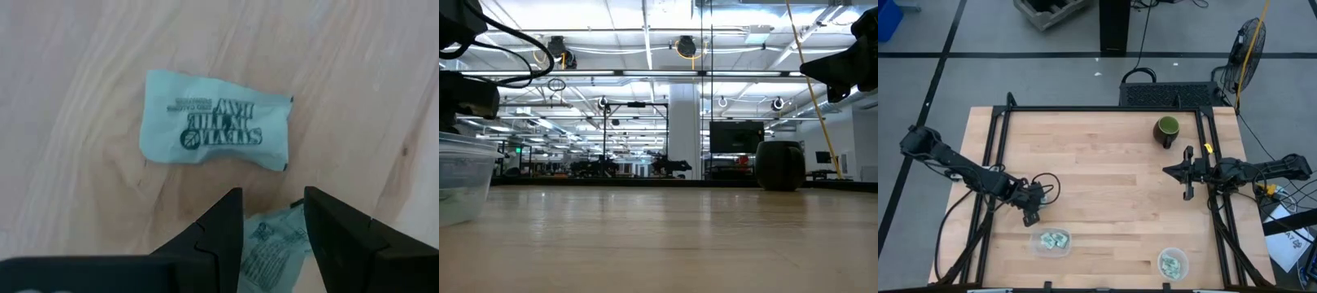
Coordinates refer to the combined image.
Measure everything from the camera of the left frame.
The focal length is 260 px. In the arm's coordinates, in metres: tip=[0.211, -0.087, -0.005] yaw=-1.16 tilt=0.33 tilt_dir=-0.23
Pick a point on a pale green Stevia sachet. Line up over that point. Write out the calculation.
Pale green Stevia sachet: pixel (265, 249)
Spot straight below the gripper: (267, 190)
Offset right in the picture ≈ -0.003 m
Offset up in the picture ≈ -0.023 m
Picture right, in the arm's axes = (cos(yaw), sin(yaw)) = (cos(-1.16), sin(-1.16)) = (0.399, -0.917)
Picture up, in the arm's axes = (-sin(yaw), cos(yaw)) = (0.917, 0.399)
Move = offset right × picture right + offset up × picture up = -0.003 × (0.399, -0.917) + (-0.023) × (0.917, 0.399) = (-0.022, -0.006) m
New position = tip + move = (0.211, -0.087) + (-0.022, -0.006) = (0.189, -0.093) m
Distance to move = √((-0.022)² + (-0.006)²) = 0.023 m
Lined up before the move (within 0.02 m)? 0.023 ≥ 0.02, so no
